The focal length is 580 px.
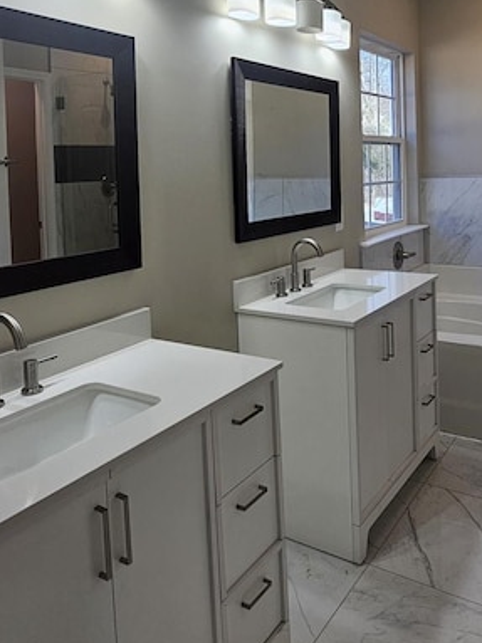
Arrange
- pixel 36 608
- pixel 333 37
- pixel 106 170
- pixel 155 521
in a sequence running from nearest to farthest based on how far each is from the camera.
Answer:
pixel 36 608 → pixel 155 521 → pixel 106 170 → pixel 333 37

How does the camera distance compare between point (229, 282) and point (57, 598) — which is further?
point (229, 282)

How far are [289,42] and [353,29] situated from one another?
707 millimetres

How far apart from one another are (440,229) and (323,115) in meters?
1.56

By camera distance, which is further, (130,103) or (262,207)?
(262,207)

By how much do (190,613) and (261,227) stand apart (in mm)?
1347

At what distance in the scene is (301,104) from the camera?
2.47 m

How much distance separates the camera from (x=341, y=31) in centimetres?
252

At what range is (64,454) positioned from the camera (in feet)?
3.85

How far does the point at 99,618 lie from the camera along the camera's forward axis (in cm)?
119

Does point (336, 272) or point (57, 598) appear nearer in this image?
point (57, 598)

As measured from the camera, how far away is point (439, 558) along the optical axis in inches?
85.4

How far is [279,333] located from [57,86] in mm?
1110

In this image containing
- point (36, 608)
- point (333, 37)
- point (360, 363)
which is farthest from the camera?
point (333, 37)

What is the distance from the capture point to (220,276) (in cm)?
216

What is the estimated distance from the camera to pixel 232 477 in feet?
4.85

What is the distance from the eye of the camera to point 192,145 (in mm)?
1950

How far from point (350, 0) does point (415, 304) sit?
5.34 ft

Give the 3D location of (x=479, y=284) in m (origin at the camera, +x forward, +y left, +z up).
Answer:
(3.68, -1.54, 0.26)

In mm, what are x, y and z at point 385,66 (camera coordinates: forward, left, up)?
(3543, -952, 1688)

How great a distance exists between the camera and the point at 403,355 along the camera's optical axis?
2.36 m

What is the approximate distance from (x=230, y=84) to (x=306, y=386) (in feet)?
3.71

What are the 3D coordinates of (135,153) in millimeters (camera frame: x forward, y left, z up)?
(1733, 319, 521)
